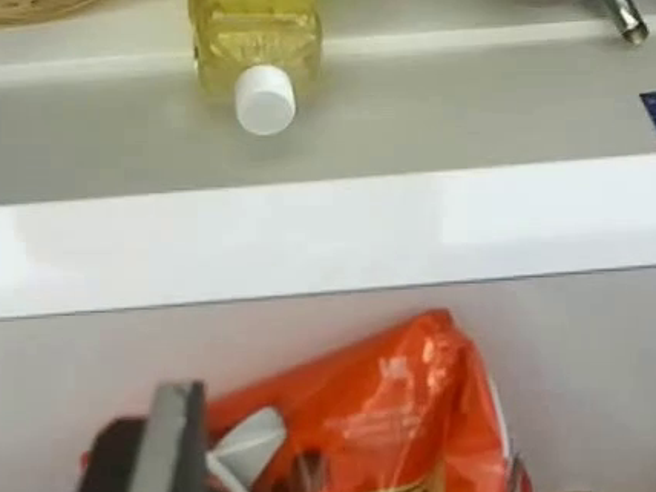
**Question:** As seen in the photo, which lies farther from the camera: the packet located at (x=374, y=443) or the point at (x=78, y=226)?
**Answer:** The point at (x=78, y=226).

**Question:** What is the depth value of the point at (x=259, y=428) in cm?
**Answer:** Approx. 24.5 centimeters.

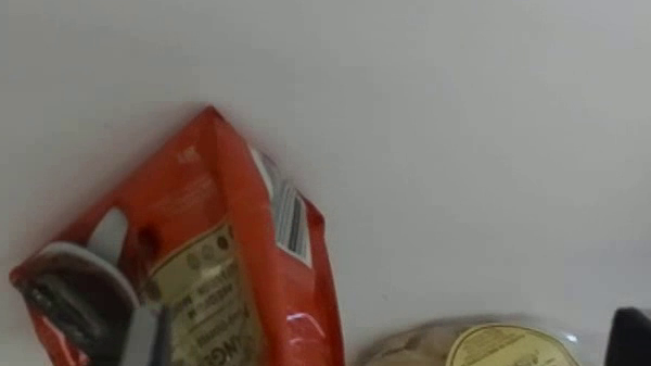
**Question:** As seen in the photo, which lies farther from the camera: the orange packet located at (x=290, y=348) or the point at (x=522, y=167)?
**Answer:** The point at (x=522, y=167).

**Question:** What is the depth value of the point at (x=192, y=228) in cm?
**Answer:** Approx. 25.4 centimeters.

